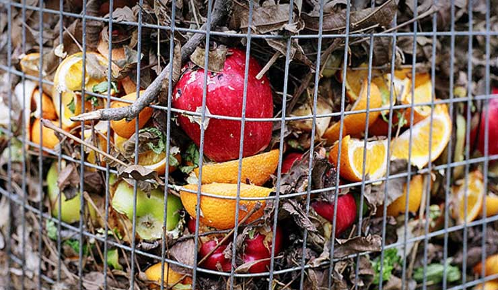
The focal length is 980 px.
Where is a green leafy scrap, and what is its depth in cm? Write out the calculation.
Position in the image: (437, 273)
Opposite edges: (413, 274), (459, 272)
Size in pixels = sqrt((459 - 413)**2 + (274 - 272)**2) = 46 px
Actual size ~ 4.7 cm
Depth = focal length * actual size / size in pixels = 980 * 4.7 / 46 = 100.1 cm
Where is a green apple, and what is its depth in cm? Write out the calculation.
Position in the image: (147, 210)
Opposite edges: (114, 195), (178, 222)
Size in pixels = sqrt((178 - 114)**2 + (222 - 195)**2) = 69 px
Actual size ~ 6.2 cm
Depth = focal length * actual size / size in pixels = 980 * 6.2 / 69 = 88.1 cm
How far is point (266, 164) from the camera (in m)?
0.83
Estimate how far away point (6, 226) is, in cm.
105.1
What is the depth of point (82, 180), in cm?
89.4
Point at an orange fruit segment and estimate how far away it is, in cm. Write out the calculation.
Position in the image: (222, 206)
Opposite edges: (183, 205), (264, 201)
Size in pixels = sqrt((264 - 183)**2 + (205 - 201)**2) = 81 px
Actual size ~ 6.8 cm
Depth = focal length * actual size / size in pixels = 980 * 6.8 / 81 = 82.3 cm
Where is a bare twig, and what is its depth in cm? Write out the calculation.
Position in the image: (80, 141)
Opposite edges: (42, 121), (127, 166)
Size in pixels = sqrt((127 - 42)**2 + (166 - 121)**2) = 96 px
Actual size ~ 8.4 cm
Depth = focal length * actual size / size in pixels = 980 * 8.4 / 96 = 85.8 cm
